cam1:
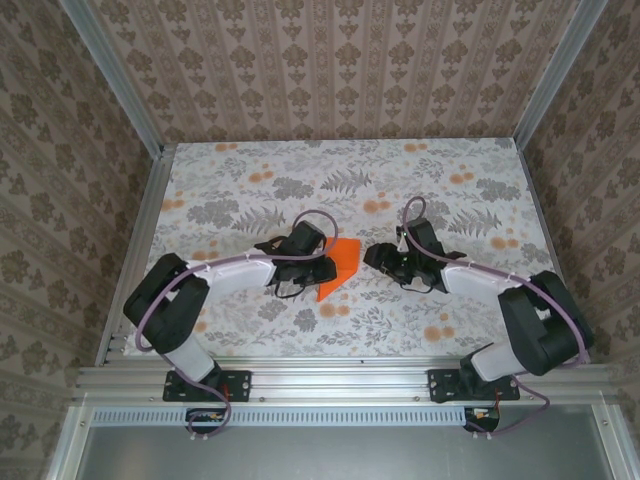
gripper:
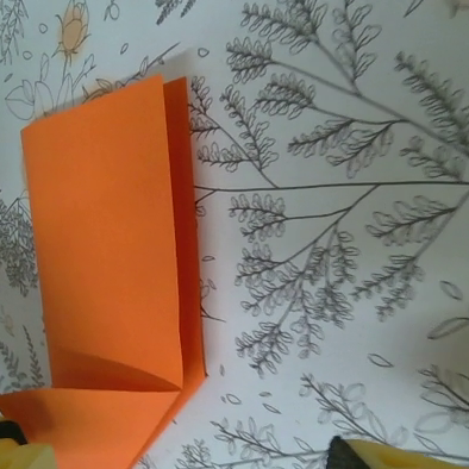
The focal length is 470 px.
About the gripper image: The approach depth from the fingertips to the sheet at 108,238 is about 3.5 inches.
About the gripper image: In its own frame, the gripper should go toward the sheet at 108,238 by 1.2 inches to the left and 0.6 inches up.
